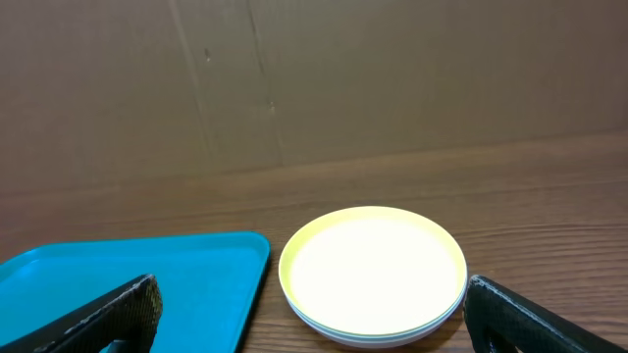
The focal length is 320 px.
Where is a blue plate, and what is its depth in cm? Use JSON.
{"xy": [208, 266], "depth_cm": 39.8}
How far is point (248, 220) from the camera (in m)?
0.485
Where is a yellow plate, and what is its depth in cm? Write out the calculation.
Pixel: (374, 266)
Edges: (279, 270), (466, 270)
Size in the image = 466 - 279 = 187 px
Physical size ≈ 18.0 cm
Distance = focal length * physical size / size in the image = 320 * 18.0 / 187 = 30.8 cm
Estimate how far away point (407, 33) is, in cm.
51.7
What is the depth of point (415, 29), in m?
0.512
